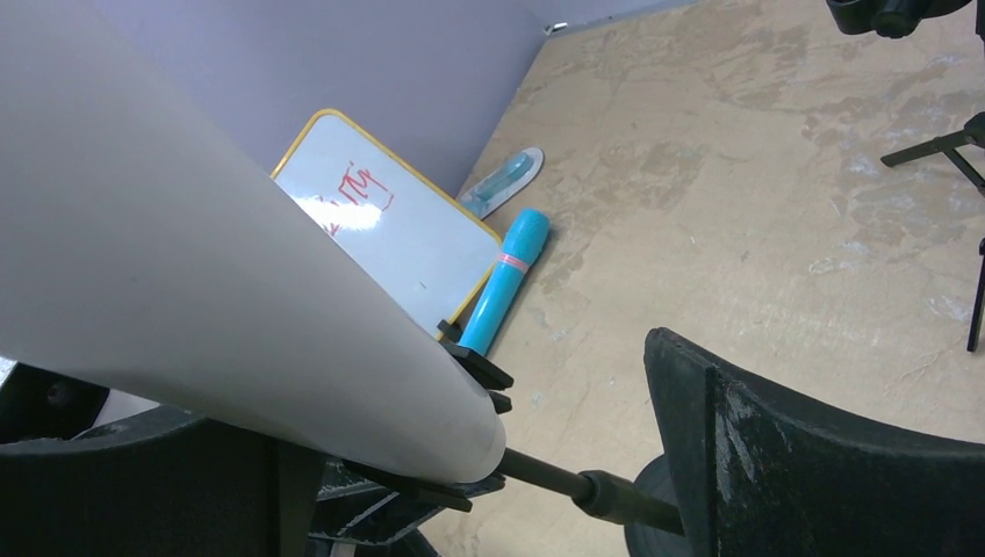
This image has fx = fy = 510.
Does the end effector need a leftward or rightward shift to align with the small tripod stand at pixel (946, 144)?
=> Right, no doubt.
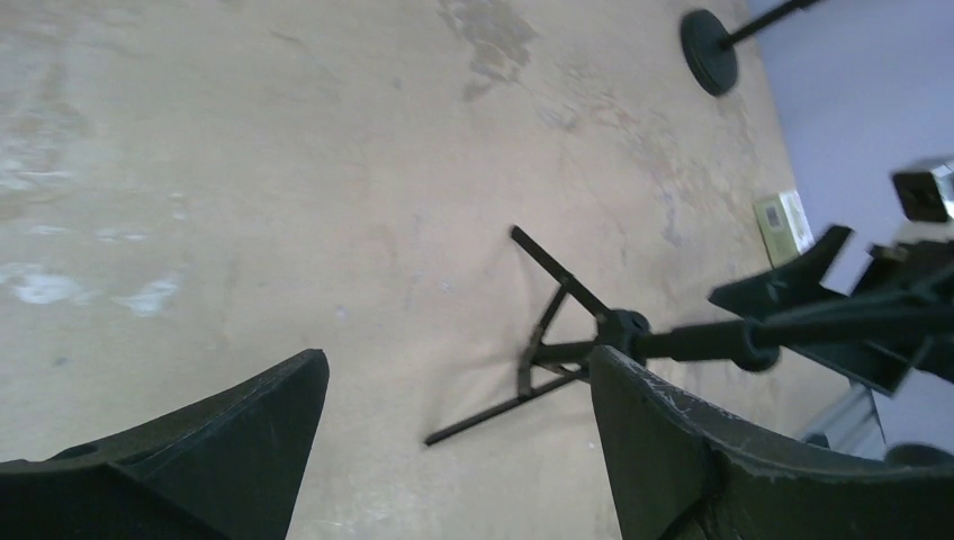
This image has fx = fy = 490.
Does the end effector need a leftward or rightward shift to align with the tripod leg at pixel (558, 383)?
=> Right, no doubt.
